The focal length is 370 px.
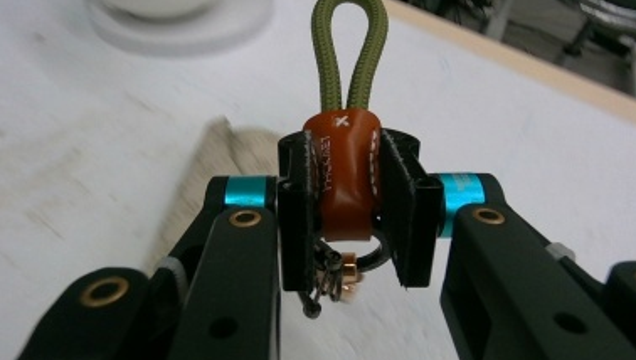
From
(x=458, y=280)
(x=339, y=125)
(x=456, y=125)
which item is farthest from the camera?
(x=456, y=125)

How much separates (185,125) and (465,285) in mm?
223

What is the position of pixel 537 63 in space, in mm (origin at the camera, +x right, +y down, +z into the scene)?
(225, -120, 373)

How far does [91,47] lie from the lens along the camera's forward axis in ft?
0.98

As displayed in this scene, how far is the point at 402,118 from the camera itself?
278mm

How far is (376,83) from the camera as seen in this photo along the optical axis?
0.30 metres

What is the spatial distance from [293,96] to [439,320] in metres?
0.18

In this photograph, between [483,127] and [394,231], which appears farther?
[483,127]

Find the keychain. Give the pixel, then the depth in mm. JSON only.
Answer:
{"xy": [342, 177], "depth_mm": 106}

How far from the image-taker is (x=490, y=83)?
31.7cm

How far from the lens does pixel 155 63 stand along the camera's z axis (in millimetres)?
292

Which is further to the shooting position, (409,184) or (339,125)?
(339,125)

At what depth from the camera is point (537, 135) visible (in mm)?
279

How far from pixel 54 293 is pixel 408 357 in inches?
6.80

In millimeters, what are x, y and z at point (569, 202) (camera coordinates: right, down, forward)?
(166, 15, 240)

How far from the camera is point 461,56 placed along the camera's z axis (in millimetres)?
340

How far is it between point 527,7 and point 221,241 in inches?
89.38

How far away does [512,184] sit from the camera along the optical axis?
246mm
